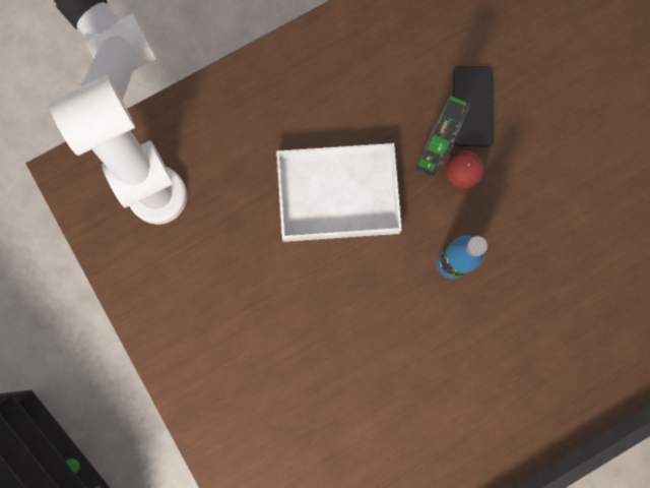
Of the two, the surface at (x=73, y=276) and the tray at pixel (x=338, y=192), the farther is the surface at (x=73, y=276).
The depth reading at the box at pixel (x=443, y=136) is 1.3 metres.
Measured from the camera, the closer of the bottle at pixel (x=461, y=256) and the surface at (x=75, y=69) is the bottle at pixel (x=461, y=256).
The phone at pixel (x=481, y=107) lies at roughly 1.5 metres from the camera.
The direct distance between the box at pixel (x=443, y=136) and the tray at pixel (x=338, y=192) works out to 0.3 metres.
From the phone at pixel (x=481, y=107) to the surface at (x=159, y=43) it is 1.2 metres.
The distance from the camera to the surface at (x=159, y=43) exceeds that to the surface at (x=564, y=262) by 0.8 metres.
